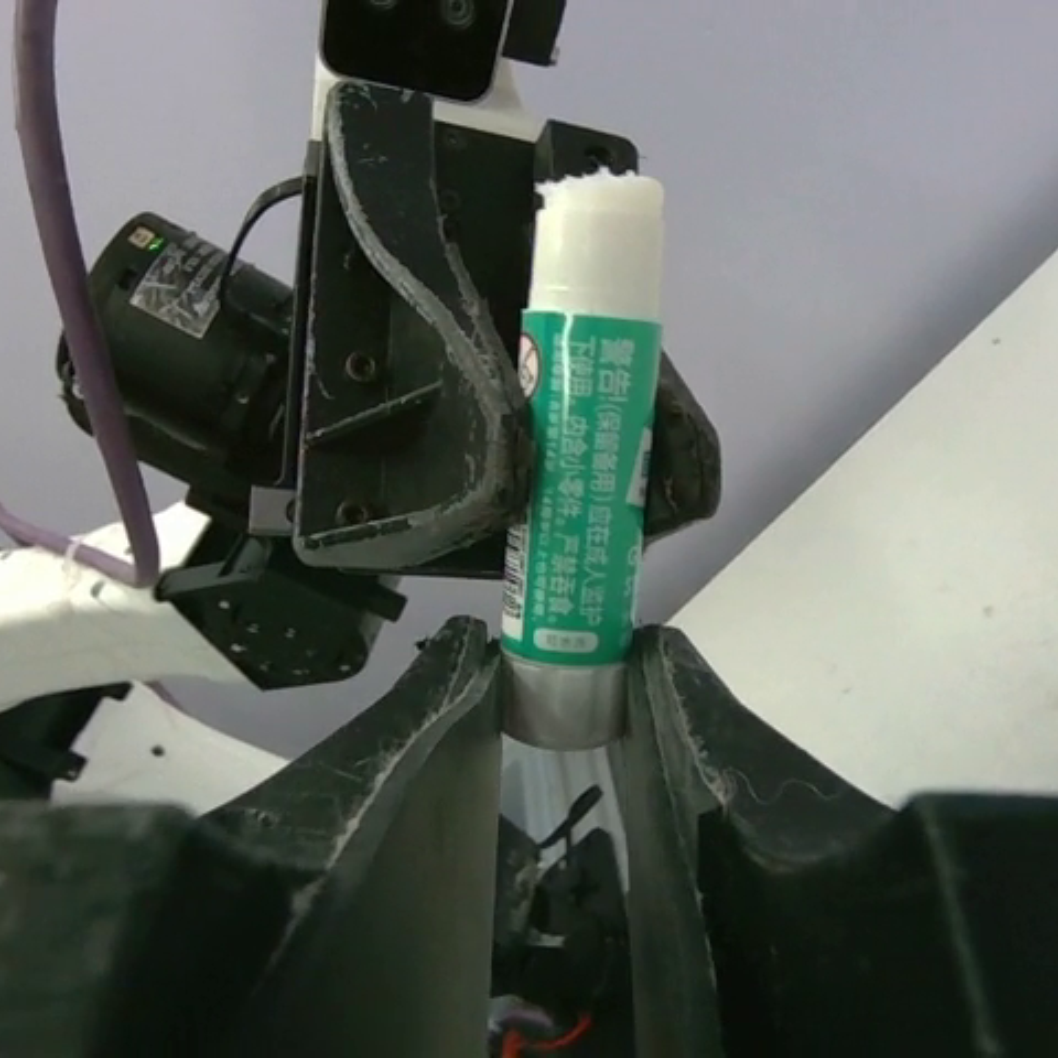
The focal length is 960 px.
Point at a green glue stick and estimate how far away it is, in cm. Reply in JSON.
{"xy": [594, 307], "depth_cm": 12.4}
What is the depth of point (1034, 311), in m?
0.663
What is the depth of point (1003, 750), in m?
0.478
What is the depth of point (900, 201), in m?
0.690
